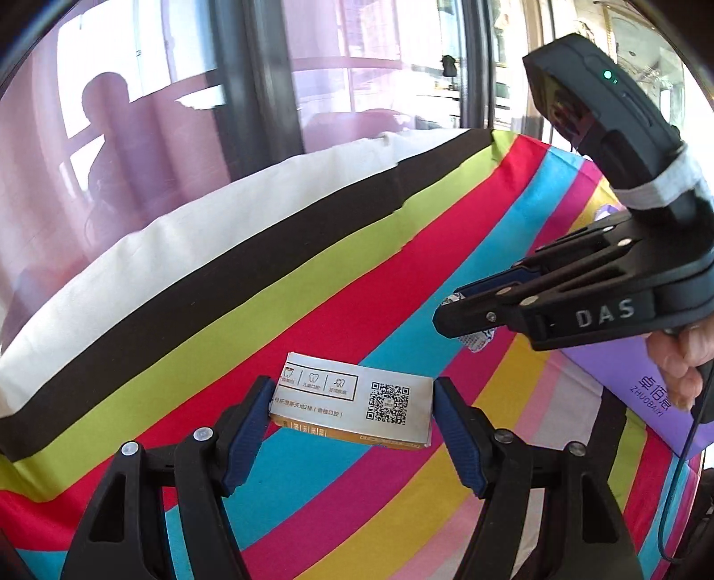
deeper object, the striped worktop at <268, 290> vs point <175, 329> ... striped worktop at <268, 290>
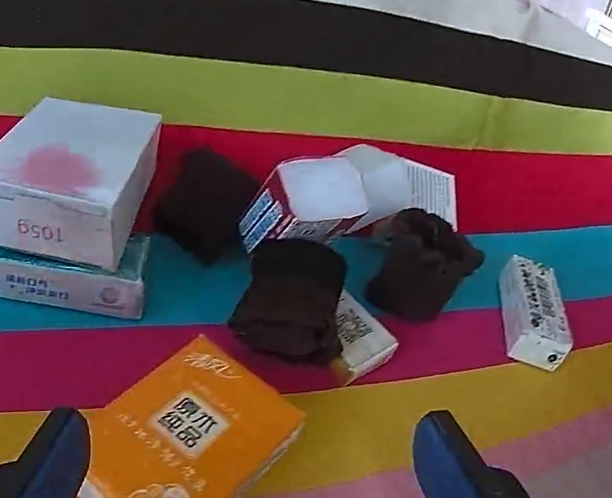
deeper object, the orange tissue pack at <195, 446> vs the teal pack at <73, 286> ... teal pack
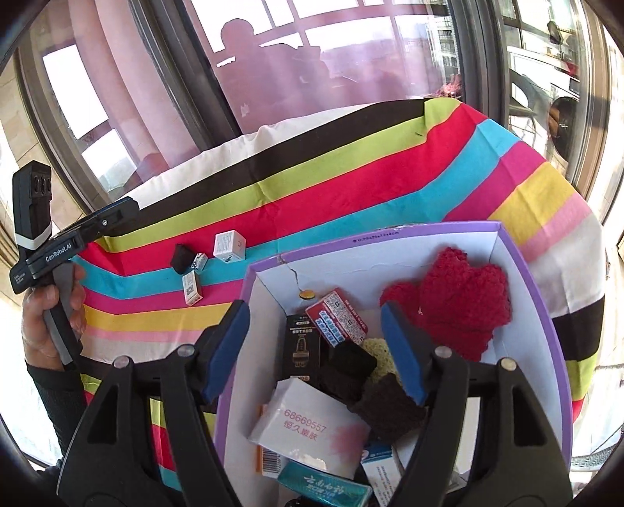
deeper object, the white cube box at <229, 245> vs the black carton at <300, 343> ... white cube box
